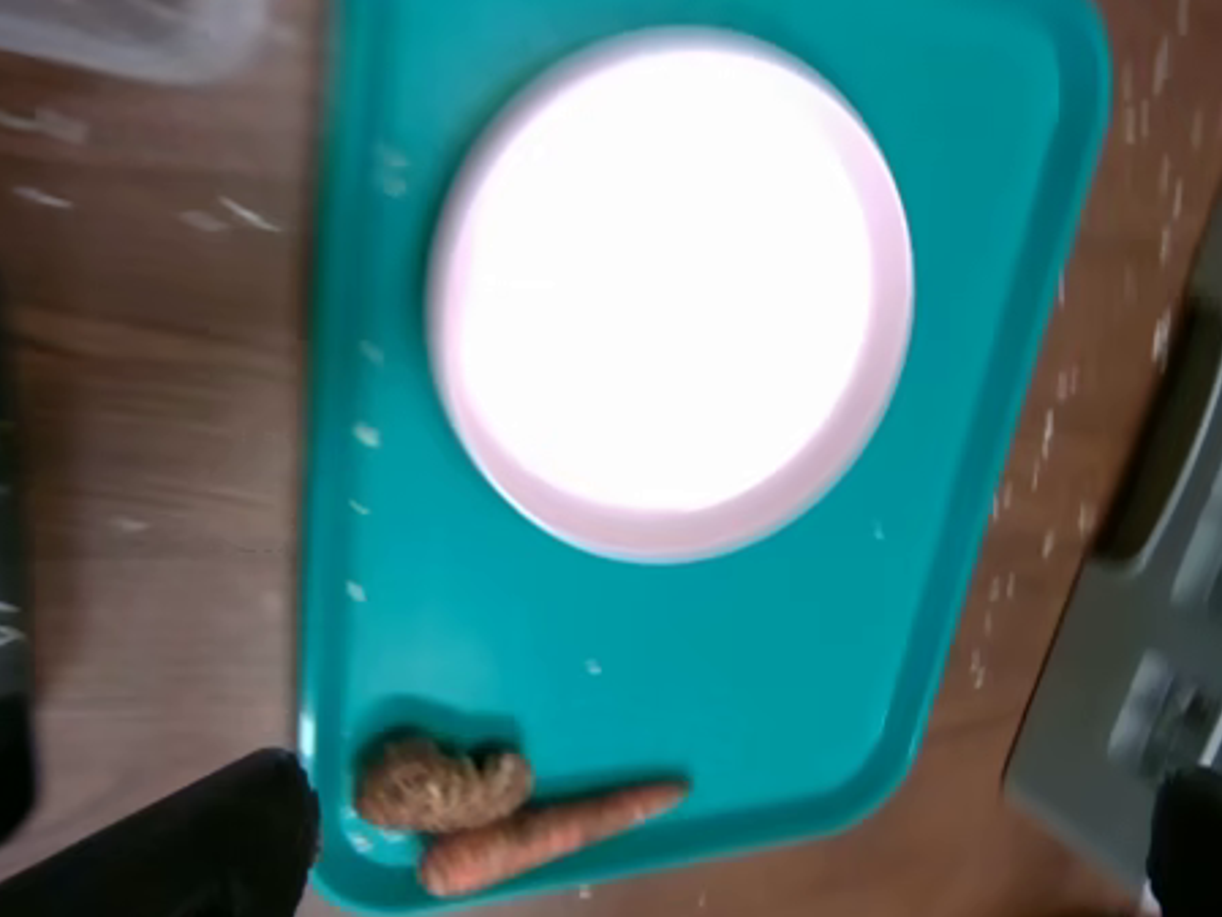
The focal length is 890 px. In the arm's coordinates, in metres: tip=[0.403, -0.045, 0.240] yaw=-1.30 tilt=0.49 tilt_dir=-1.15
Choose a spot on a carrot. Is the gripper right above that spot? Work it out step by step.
Carrot: at (480, 858)
Going straight down, the gripper lands at: (398, 340)
Error right in the picture ≈ 0.002 m
Error up in the picture ≈ -0.210 m
Picture right, in the arm's axes = (cos(yaw), sin(yaw)) = (cos(-1.30), sin(-1.30)) = (0.267, -0.964)
Picture up, in the arm's axes = (-sin(yaw), cos(yaw)) = (0.964, 0.267)
Move = error right × picture right + error up × picture up = 0.002 × (0.267, -0.964) + (-0.210) × (0.964, 0.267) = (-0.202, -0.058) m
New position = tip + move = (0.403, -0.045) + (-0.202, -0.058) = (0.201, -0.103) m
Distance to move = √((-0.202)² + (-0.058)²) = 0.210 m
Lined up (within 0.02 m)? 0.210 ≥ 0.02, so no
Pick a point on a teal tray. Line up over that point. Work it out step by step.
Teal tray: at (736, 670)
Going straight down, the gripper lands at: (398, 340)
Error right in the picture ≈ 0.131 m
Error up in the picture ≈ -0.171 m
Picture right, in the arm's axes = (cos(yaw), sin(yaw)) = (cos(-1.30), sin(-1.30)) = (0.267, -0.964)
Picture up, in the arm's axes = (-sin(yaw), cos(yaw)) = (0.964, 0.267)
Move = error right × picture right + error up × picture up = 0.131 × (0.267, -0.964) + (-0.171) × (0.964, 0.267) = (-0.130, -0.172) m
New position = tip + move = (0.403, -0.045) + (-0.130, -0.172) = (0.273, -0.217) m
Distance to move = √((-0.130)² + (-0.172)²) = 0.216 m
Lined up before the move (within 0.02 m)? 0.216 ≥ 0.02, so no
